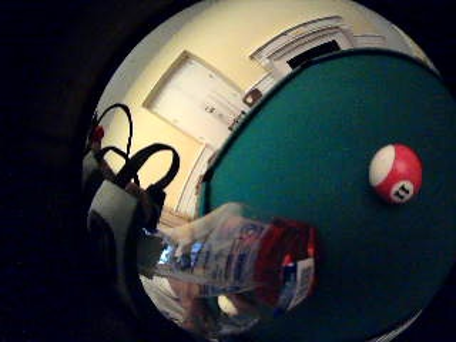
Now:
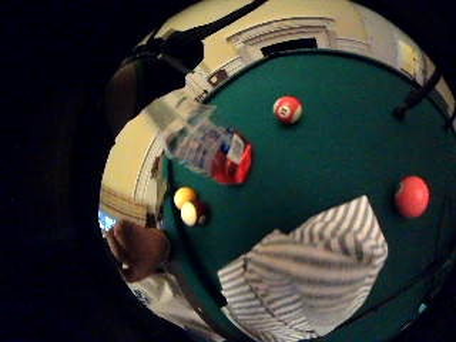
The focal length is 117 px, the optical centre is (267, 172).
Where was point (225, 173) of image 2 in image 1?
[279, 304]
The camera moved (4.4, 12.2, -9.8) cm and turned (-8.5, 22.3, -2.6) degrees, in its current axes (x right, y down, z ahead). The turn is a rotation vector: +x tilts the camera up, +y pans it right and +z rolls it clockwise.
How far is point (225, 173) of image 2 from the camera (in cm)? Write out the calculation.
In image 1: (279, 304)
Lens distortion: too large to triangulate
Estimated depth: about 18.0 cm
